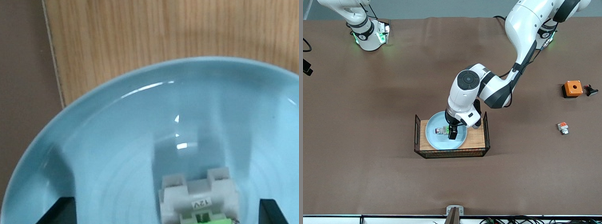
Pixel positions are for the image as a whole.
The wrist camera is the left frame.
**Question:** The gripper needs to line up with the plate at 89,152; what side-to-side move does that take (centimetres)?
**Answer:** Around 3.4 centimeters to the left.

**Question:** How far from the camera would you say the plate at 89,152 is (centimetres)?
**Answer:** Somewhere near 13.9 centimeters.

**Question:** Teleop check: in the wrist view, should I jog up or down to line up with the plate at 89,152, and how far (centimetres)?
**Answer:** Nudge it 4.0 centimeters up.

